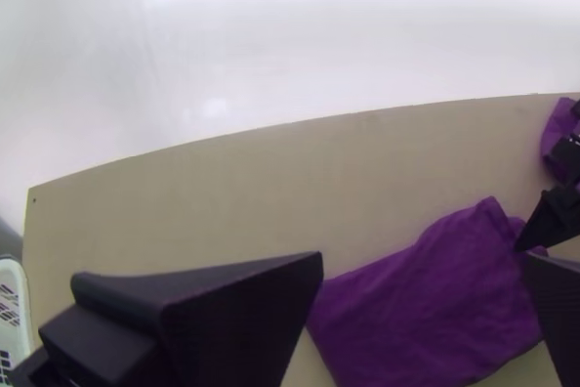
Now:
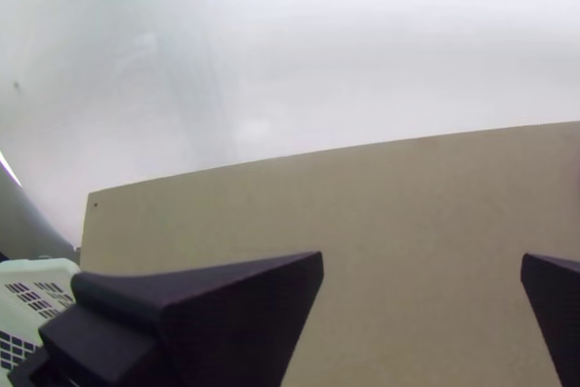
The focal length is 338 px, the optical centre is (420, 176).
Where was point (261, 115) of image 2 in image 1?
[198, 93]
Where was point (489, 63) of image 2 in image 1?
[439, 33]
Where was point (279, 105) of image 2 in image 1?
[216, 81]
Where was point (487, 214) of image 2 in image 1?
[429, 195]
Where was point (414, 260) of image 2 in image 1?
[346, 245]
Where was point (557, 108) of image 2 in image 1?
[514, 83]
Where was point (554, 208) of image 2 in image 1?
[504, 188]
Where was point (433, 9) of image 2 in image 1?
out of view
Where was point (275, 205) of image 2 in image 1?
[205, 188]
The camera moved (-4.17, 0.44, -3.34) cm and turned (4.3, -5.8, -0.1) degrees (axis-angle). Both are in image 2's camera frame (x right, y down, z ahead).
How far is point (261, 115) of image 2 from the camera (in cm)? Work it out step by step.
Match in image 1: (198, 93)
Lens distortion: too large to triangulate
Depth by eye ≈ 54.4 cm
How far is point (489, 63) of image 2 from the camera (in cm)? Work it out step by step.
Match in image 1: (439, 33)
Lens distortion: too large to triangulate
Depth by eye ≈ 63.8 cm
